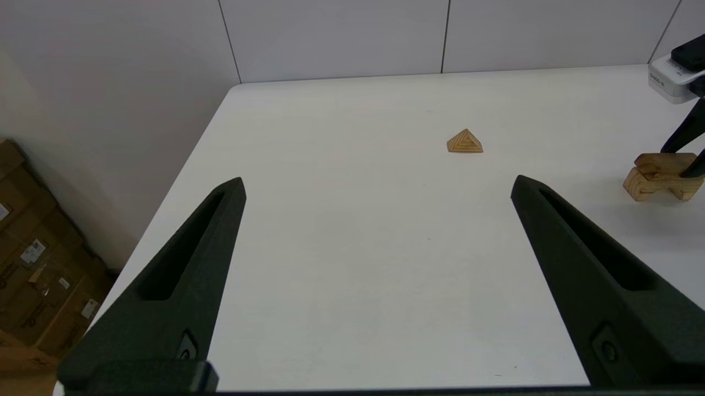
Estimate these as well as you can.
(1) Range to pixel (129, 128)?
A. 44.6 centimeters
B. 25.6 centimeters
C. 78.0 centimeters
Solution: C. 78.0 centimeters
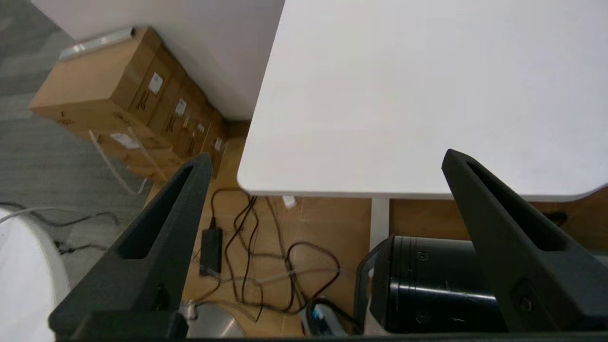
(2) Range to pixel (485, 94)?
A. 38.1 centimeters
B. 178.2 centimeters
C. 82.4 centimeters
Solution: A. 38.1 centimeters
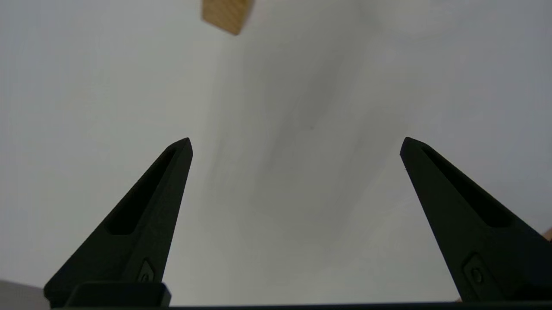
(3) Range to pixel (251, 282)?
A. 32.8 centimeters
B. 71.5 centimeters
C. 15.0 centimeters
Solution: A. 32.8 centimeters
